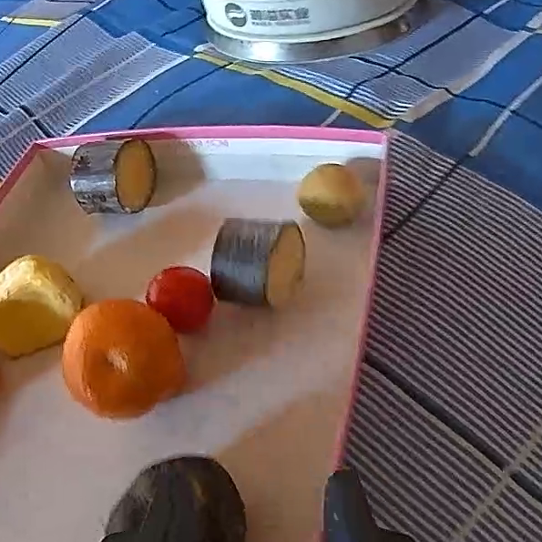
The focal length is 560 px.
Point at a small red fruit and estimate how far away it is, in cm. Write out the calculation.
Position in the image: (179, 298)
Endpoints: (159, 273), (209, 320)
Span in pixels = √((209 − 159)² + (320 − 273)²) = 69 px
True span ≈ 2.6 cm
Depth = focal length × true span / span in pixels = 560 × 2.6 / 69 = 21.1 cm
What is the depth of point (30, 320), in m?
0.22
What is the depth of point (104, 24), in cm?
38.6
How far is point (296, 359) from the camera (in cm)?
20.3
